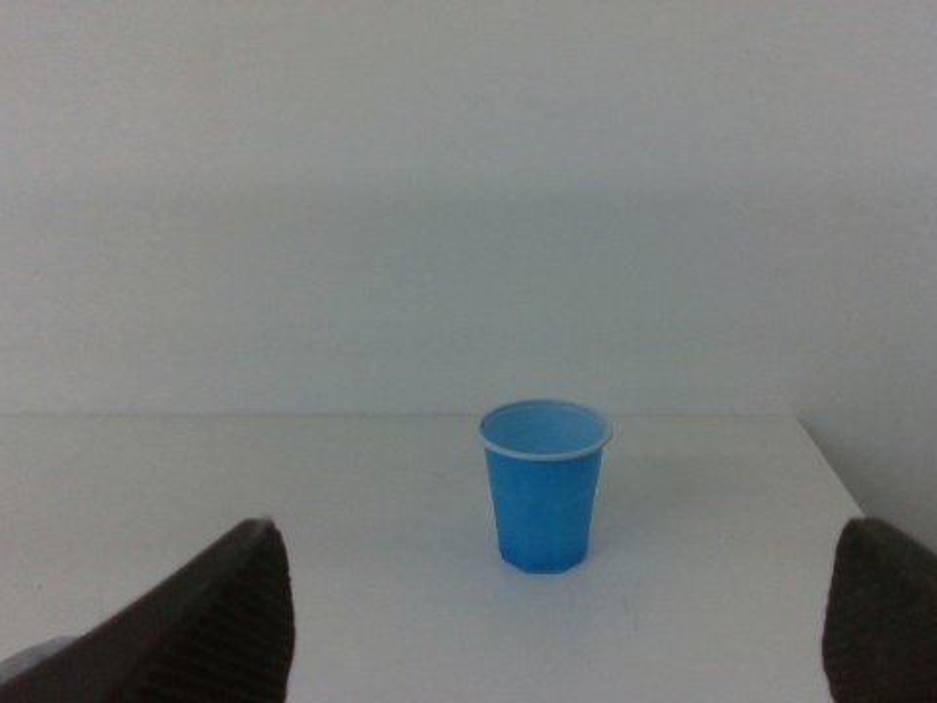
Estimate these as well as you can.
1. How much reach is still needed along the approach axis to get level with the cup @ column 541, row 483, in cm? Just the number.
29.8
